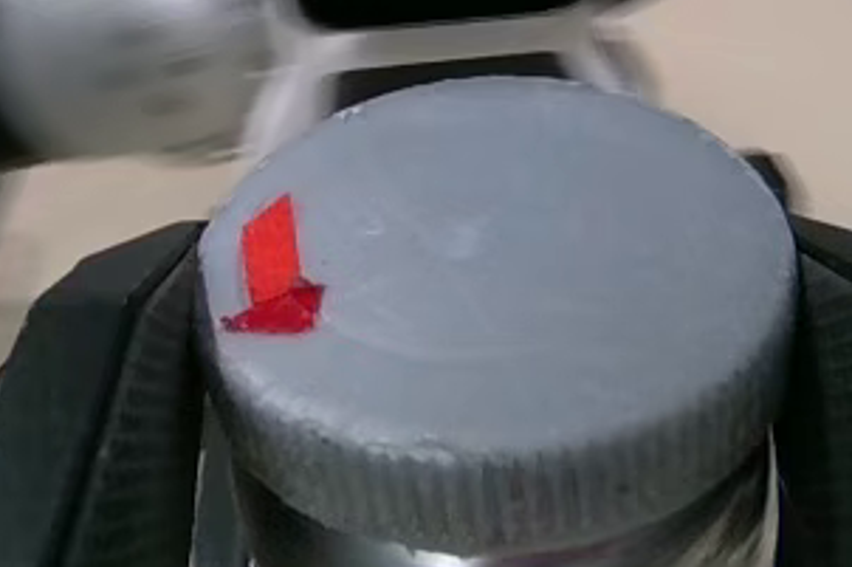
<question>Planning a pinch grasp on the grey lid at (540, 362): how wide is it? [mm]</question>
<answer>approximately 43mm</answer>
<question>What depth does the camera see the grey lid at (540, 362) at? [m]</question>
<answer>approximately 0.076m</answer>
